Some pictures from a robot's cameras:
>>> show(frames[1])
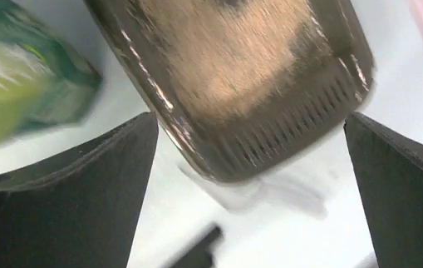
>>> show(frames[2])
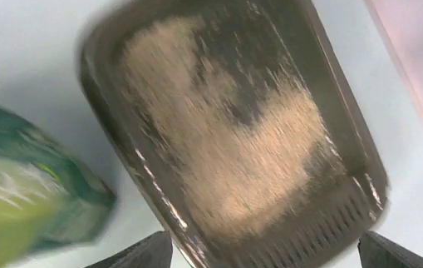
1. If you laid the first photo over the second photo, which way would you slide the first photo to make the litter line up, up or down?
Down.
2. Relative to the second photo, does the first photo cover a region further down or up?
Down.
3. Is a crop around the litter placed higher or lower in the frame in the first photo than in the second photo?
Higher.
